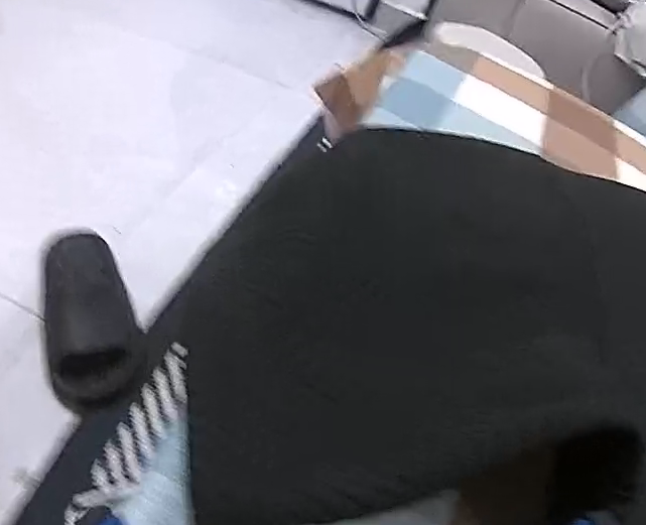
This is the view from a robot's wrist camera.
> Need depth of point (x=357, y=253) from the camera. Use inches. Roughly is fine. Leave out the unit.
9
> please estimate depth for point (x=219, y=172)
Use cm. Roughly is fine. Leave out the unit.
122
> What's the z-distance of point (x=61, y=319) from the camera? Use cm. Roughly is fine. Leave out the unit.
77
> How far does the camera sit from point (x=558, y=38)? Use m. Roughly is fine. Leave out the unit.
1.65
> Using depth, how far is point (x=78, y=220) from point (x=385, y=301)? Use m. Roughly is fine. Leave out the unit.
0.90
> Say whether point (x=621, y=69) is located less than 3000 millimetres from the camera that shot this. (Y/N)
Y
